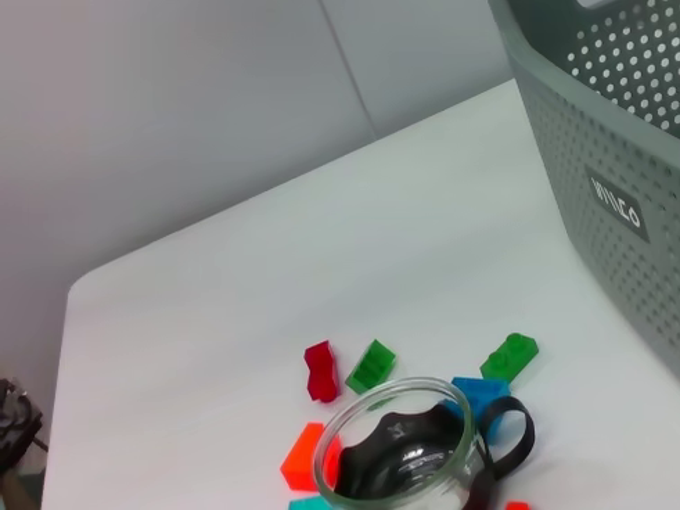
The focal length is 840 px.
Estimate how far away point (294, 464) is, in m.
0.43
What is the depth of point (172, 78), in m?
0.75
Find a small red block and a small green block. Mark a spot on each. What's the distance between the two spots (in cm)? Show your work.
Small red block: at (324, 391), depth: about 48.2 cm
Small green block: at (506, 363), depth: about 44.8 cm
Offset across the image: about 10.4 cm
Depth offset = 48.2 - 44.8 = 3.4 cm
Straight-line distance = sqrt(offset across the image^2 + depth offset^2) = sqrt(10.4^2 + 3.4^2) = 10.9 cm
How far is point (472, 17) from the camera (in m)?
0.82
